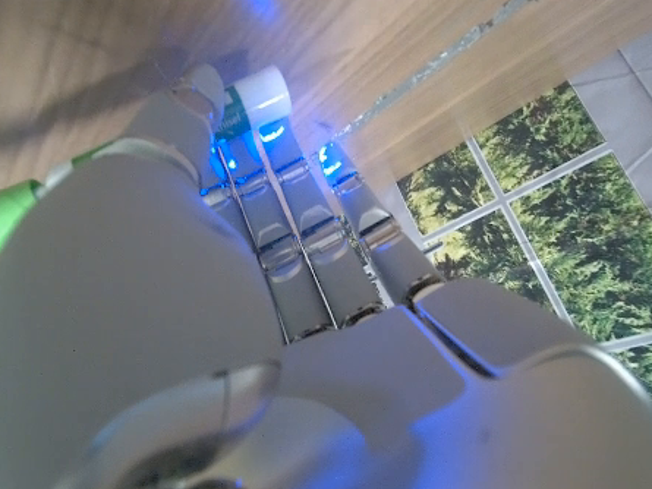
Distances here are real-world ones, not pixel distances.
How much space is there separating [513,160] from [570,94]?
0.084m

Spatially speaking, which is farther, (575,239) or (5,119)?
(575,239)

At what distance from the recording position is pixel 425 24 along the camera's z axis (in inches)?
7.26

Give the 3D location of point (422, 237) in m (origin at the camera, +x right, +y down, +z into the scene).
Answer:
(0.145, -0.009, 0.509)

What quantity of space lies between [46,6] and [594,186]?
500mm

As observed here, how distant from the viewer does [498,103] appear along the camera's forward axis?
37.4cm

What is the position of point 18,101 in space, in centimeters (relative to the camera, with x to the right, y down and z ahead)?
(-11.5, -4.9, 11.6)

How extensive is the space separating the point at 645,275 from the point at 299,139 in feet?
1.347

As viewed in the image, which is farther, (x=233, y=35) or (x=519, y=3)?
(x=519, y=3)

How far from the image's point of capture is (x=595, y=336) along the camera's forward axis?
1.360ft

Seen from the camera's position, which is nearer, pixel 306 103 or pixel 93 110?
pixel 93 110

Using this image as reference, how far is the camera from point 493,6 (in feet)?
0.652

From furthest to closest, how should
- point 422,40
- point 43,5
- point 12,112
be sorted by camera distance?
point 422,40
point 12,112
point 43,5

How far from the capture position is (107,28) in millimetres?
107

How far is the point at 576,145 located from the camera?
40.9 centimetres

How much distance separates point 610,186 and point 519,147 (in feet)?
0.335

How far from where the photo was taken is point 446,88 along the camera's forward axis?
278 millimetres

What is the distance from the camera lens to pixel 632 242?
39.0cm

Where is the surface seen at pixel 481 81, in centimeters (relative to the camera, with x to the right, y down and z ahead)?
(13.3, -13.0, 29.5)

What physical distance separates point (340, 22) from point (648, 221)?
418mm

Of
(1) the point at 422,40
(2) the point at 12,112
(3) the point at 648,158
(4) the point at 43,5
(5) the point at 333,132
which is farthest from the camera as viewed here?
(3) the point at 648,158

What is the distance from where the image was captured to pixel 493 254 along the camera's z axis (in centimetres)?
46.4

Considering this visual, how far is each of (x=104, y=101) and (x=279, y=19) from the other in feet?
0.262
